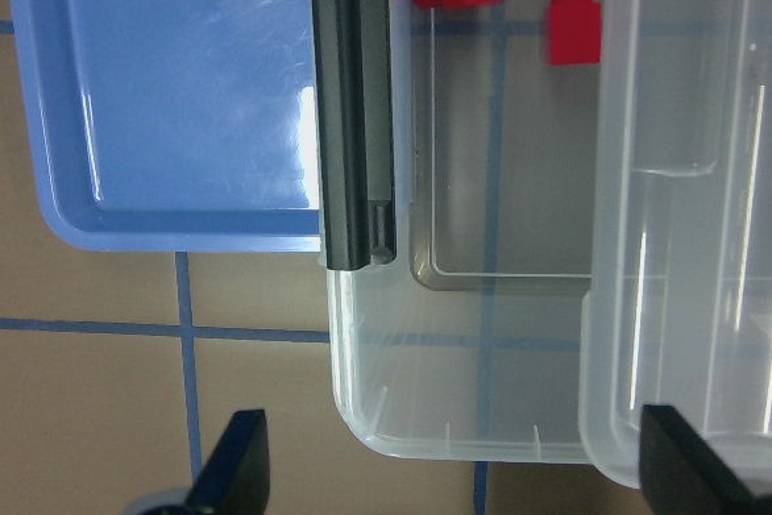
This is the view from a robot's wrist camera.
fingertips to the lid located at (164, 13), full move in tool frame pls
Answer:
Left by 18.6 centimeters, then up by 15.9 centimeters, then forward by 29.6 centimeters
